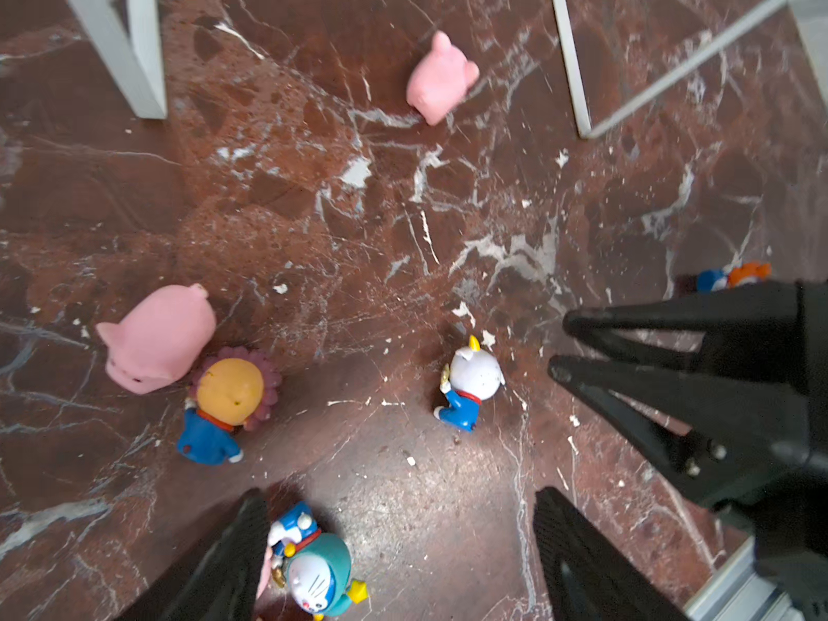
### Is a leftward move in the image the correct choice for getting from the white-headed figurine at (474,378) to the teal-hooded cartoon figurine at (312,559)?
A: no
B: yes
B

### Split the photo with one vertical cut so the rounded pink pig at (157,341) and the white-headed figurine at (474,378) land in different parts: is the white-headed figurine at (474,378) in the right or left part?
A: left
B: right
B

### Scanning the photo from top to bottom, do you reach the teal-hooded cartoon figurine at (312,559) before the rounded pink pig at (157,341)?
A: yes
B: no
B

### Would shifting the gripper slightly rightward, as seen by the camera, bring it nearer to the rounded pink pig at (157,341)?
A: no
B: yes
A

